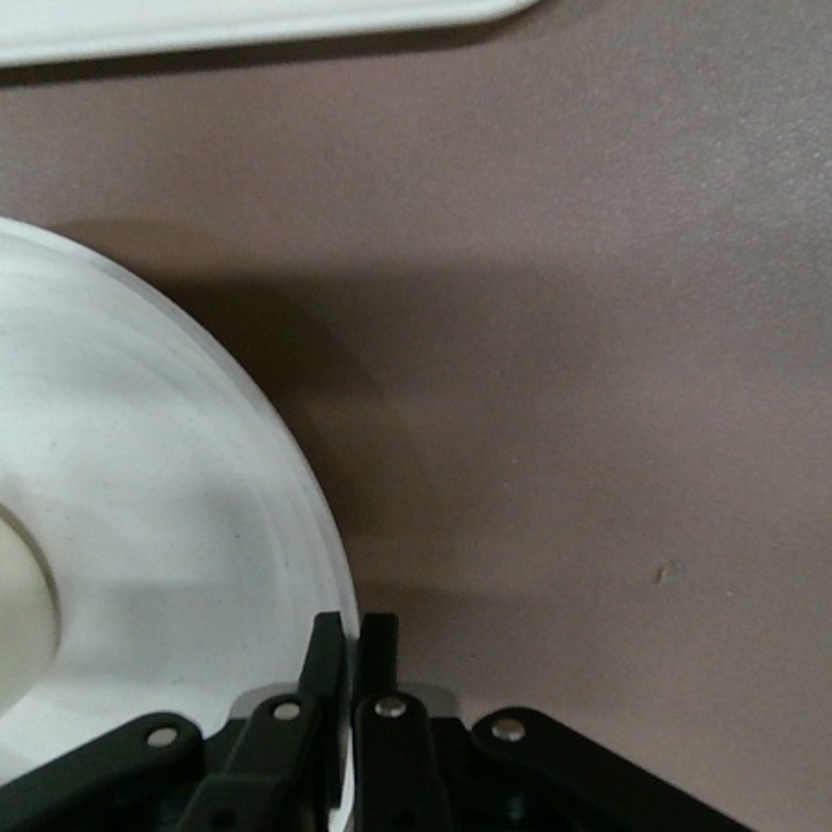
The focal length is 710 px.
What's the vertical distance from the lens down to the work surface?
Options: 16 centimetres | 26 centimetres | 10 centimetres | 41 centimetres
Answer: 16 centimetres
